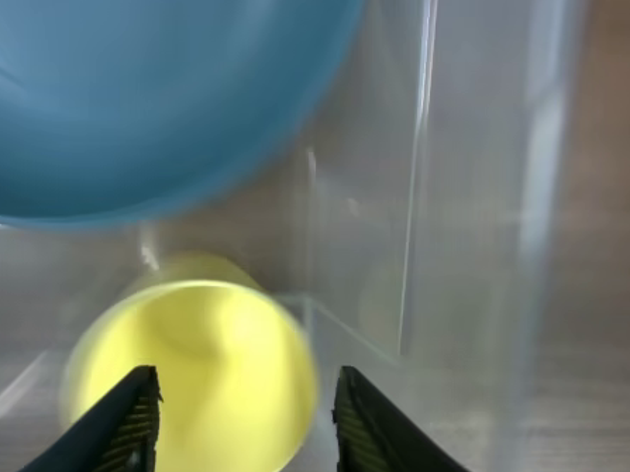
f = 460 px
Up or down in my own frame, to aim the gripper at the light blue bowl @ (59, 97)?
up
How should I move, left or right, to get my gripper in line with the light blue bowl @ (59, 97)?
left
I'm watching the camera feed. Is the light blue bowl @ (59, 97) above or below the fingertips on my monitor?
above
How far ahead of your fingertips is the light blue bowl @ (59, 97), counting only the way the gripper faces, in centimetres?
12.4cm
